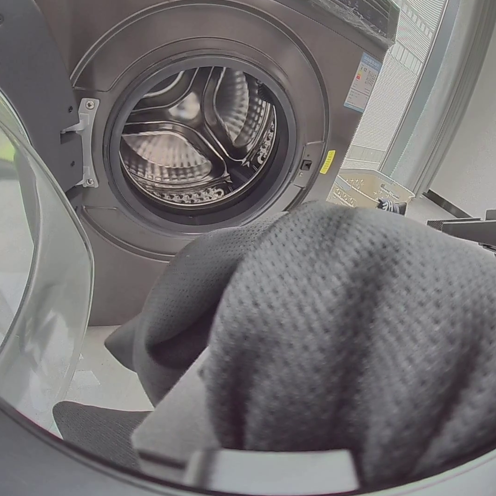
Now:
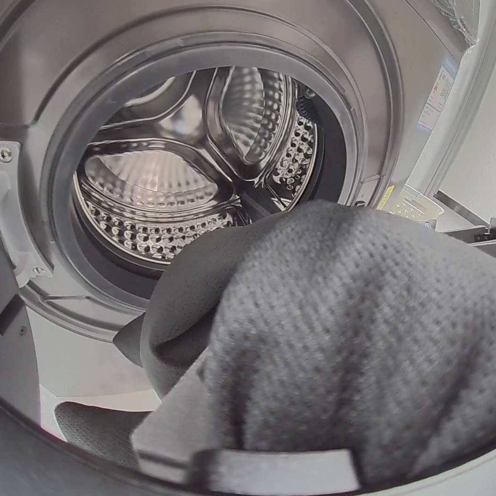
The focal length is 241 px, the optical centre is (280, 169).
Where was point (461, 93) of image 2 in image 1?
[444, 95]
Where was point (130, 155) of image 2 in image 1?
[148, 135]
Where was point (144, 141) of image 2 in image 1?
[158, 123]
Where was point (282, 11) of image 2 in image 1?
[236, 37]
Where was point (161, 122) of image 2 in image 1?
[170, 110]
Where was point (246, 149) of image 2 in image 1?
[235, 135]
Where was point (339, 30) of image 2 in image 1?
[272, 44]
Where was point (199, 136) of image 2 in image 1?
[198, 123]
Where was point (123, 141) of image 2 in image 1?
[143, 123]
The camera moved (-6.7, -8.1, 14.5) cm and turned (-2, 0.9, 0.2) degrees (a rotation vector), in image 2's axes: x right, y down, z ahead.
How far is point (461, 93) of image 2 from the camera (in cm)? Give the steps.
Match in image 1: (444, 95)
Lens distortion: too large to triangulate
Depth by eye ≈ 141.9 cm
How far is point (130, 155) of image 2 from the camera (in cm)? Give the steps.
Match in image 1: (148, 135)
Lens distortion: too large to triangulate
Depth by eye ≈ 41.3 cm
